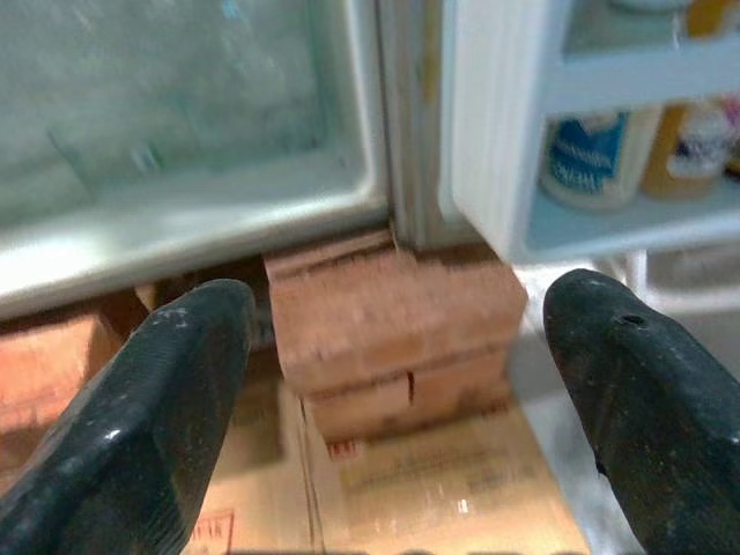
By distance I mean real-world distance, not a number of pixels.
How far is the spot at (67, 257) to the spot at (268, 217)? A rough figure will do. Answer: That's roughly 17 centimetres.
Say the depth of the spot at (67, 257). A rough figure will do. Answer: Around 38 centimetres.
Does the spot at (32, 82) appear deeper in the image than the spot at (197, 402)? True or false? Answer: True.
What's the camera depth reading for the spot at (29, 195)? A rough figure will do. Answer: Roughly 40 centimetres.
Tell me the distance from the viewpoint to the spot at (268, 217). A rough figure will do. Answer: Roughly 39 centimetres from the viewpoint.
what is distance between the spot at (451, 280) and the spot at (197, 402)
A rough figure will do. Answer: roughly 33 centimetres
